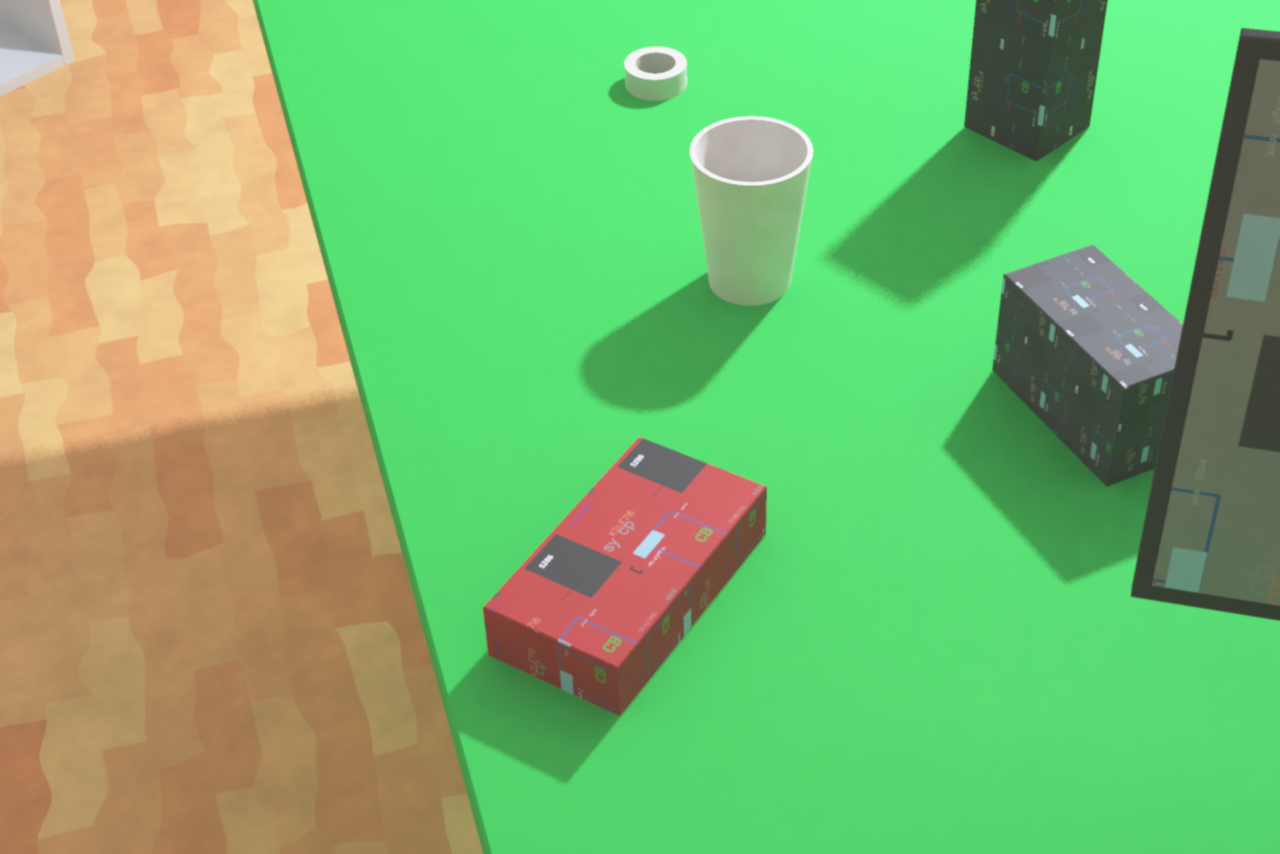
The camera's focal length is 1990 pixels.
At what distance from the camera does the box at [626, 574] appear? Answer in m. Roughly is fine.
1.1 meters
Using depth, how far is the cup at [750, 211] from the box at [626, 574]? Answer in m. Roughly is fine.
0.3 meters
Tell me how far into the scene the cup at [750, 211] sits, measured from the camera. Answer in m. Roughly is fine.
1.3 meters
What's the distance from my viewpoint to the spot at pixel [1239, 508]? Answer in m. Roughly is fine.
0.9 meters
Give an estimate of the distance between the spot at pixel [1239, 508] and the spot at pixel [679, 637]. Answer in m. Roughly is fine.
0.3 meters
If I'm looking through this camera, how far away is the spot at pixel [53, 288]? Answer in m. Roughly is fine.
2.4 meters
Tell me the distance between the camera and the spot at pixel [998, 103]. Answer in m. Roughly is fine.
1.5 meters
